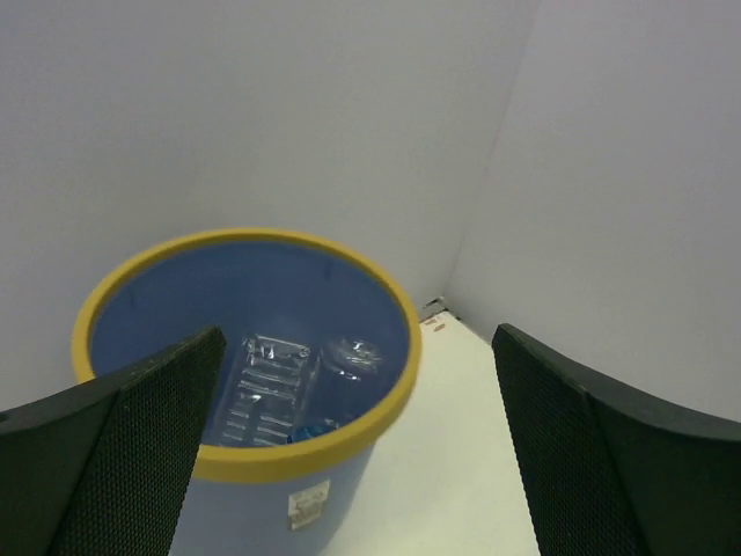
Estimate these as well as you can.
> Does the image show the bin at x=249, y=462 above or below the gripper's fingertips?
In the image, the bin at x=249, y=462 is below the gripper's fingertips.
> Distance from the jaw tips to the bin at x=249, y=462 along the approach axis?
The bin at x=249, y=462 lies ahead of the gripper tips, along the gripper axis, by 0.014 m.
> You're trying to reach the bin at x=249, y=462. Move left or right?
The bin at x=249, y=462 is positioned to the gripper's left.
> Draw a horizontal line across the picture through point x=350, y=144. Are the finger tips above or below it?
In the picture, the finger tips are below point x=350, y=144.
